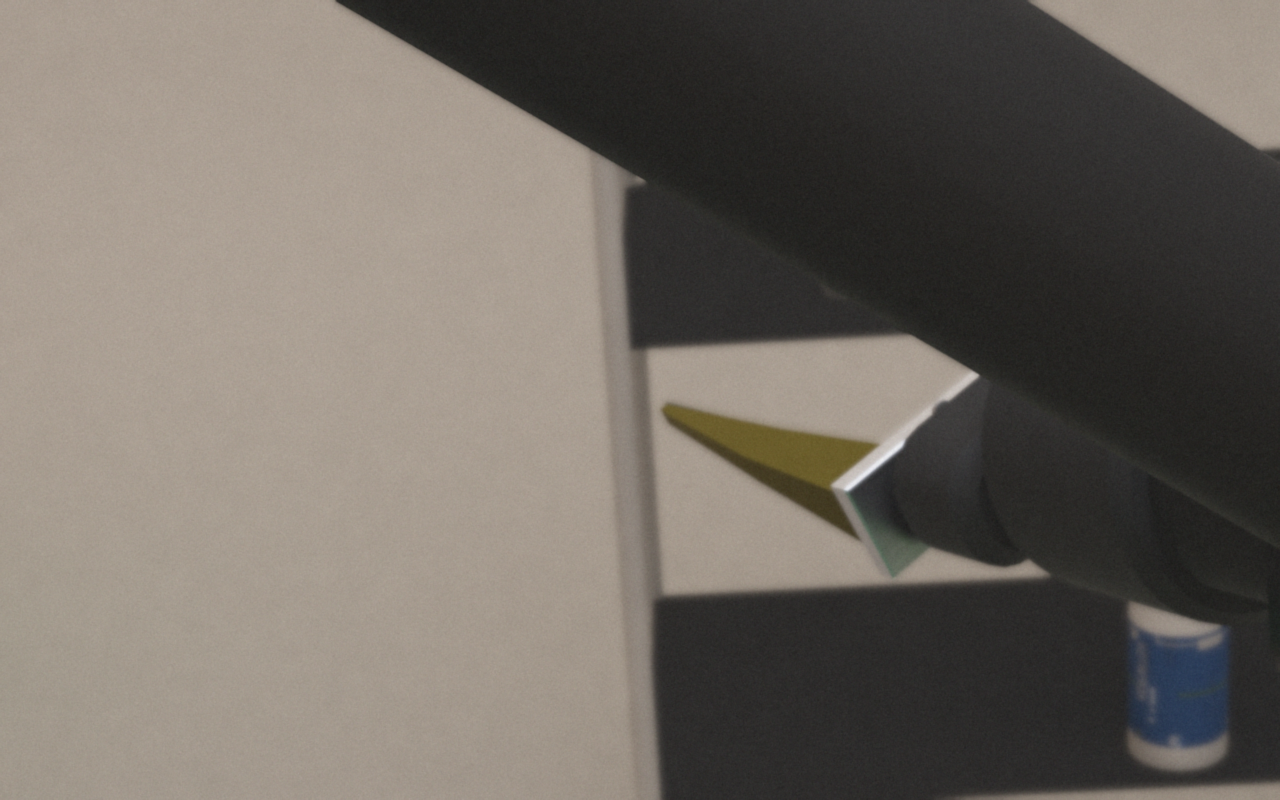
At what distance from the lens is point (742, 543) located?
9.336 ft

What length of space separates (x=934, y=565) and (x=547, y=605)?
0.373 m

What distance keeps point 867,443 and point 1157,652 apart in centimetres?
118.7

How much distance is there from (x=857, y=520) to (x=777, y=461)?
4.4 cm

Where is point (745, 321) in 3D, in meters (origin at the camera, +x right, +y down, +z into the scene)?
(0.061, -0.046, 1.686)

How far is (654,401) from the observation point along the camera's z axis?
3193 mm

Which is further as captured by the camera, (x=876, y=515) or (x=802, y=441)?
(x=802, y=441)

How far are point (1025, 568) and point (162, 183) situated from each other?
169.9cm

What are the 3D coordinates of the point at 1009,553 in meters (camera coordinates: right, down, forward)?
(0.073, 0.030, 0.575)

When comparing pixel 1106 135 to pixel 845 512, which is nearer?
pixel 1106 135

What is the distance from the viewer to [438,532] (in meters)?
2.913

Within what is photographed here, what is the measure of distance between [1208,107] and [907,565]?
3.559 m

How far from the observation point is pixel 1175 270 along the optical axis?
1.385ft

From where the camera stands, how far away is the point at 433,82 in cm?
440.4

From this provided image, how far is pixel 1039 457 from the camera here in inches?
21.52

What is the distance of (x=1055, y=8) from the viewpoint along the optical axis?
457.1 centimetres

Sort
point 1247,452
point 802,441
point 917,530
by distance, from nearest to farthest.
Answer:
point 1247,452 < point 917,530 < point 802,441

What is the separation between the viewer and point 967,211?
1.350 ft

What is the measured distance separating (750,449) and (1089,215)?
23.6cm

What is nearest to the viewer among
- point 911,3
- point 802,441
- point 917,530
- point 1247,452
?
point 911,3

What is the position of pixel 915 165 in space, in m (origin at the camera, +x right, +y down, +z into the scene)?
(0.039, -0.033, 0.407)

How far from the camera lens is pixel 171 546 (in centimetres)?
292.2
